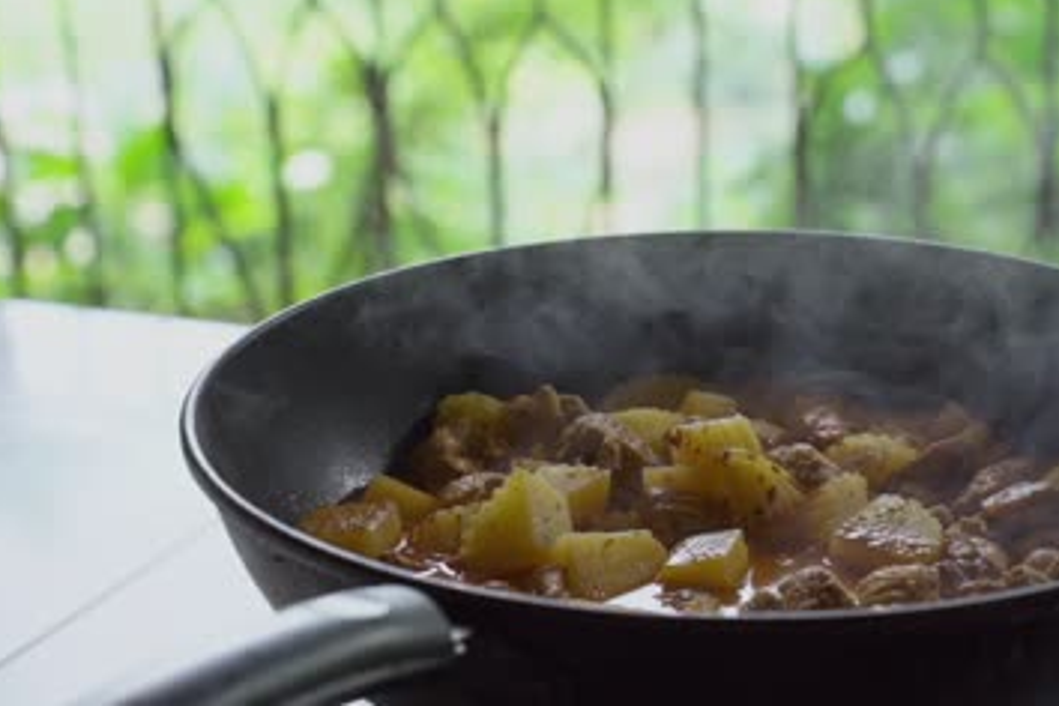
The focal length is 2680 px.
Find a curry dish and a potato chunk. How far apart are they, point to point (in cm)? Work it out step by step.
Curry dish: pixel (734, 501), depth ~ 73.3 cm
Potato chunk: pixel (886, 533), depth ~ 71.5 cm
Difference across the image ~ 4.1 cm
Depth difference = 73.3 - 71.5 = 1.8 cm
Total distance = sqrt(difference across the image**2 + depth difference**2) = sqrt(4.1**2 + 1.8**2) = 4.5 cm
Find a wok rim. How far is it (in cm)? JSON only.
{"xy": [782, 617], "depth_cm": 56.9}
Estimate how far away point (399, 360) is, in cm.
80.1
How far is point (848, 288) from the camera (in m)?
0.824
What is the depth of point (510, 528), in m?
0.703
